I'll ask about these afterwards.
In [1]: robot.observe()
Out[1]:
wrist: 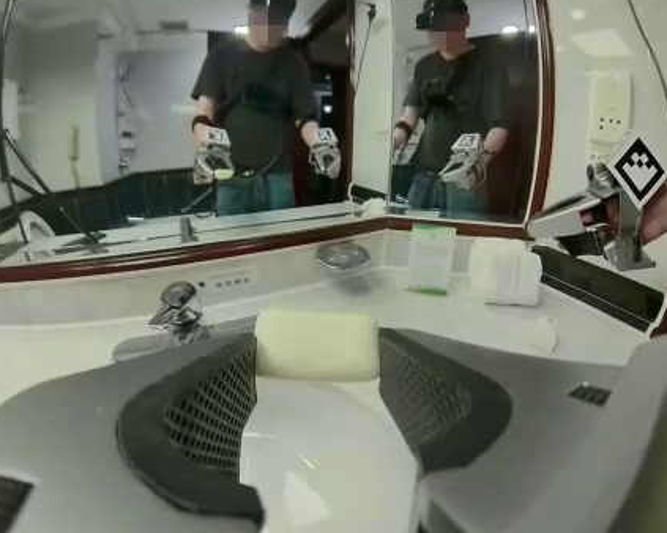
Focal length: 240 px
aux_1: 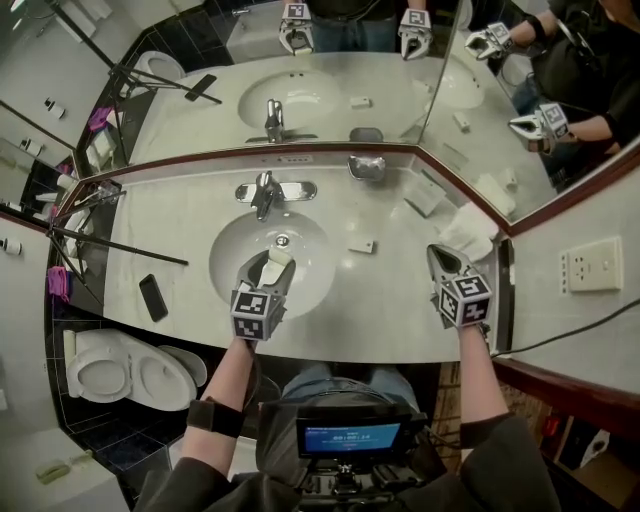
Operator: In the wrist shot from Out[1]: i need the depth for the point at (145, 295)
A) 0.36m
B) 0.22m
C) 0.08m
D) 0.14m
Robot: A
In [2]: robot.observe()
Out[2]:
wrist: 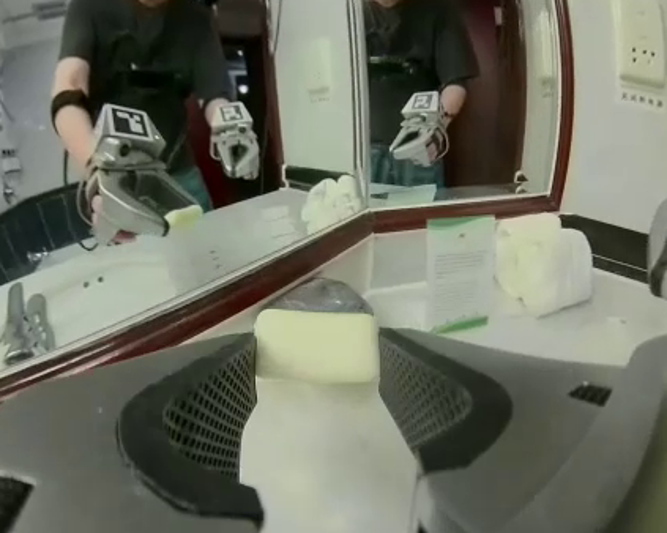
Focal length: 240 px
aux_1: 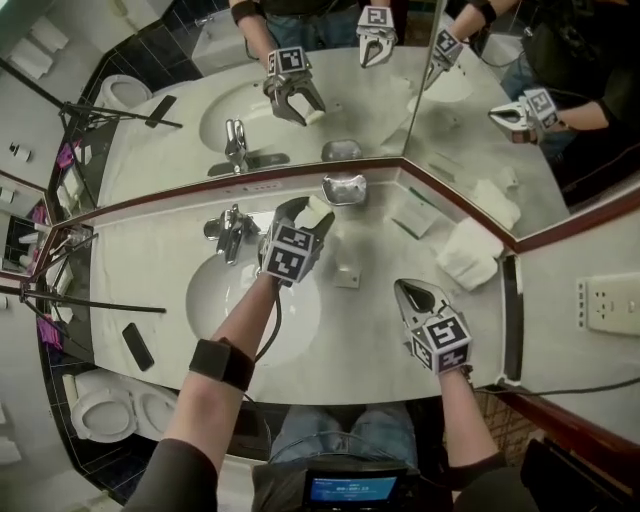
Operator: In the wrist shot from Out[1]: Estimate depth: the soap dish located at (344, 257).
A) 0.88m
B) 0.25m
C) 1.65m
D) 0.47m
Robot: D
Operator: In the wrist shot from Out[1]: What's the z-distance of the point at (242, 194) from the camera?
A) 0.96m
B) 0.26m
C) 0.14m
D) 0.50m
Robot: A
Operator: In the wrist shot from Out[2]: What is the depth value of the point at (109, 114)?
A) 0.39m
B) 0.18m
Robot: B
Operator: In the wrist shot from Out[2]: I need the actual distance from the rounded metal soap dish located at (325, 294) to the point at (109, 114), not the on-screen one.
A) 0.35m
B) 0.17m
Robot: A
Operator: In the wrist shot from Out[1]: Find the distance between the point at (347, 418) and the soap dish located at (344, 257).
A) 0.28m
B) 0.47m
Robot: A
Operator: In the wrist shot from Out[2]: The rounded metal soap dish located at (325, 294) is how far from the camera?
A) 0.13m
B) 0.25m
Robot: B
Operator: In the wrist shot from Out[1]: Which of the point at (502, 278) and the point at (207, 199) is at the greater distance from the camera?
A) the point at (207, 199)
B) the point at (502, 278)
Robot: A
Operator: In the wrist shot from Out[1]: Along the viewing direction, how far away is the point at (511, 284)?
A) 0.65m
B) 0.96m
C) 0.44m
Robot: C
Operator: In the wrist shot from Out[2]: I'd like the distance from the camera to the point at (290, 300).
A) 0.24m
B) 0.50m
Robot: A
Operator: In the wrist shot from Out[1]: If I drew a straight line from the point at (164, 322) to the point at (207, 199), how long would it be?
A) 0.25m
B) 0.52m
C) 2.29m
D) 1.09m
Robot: C
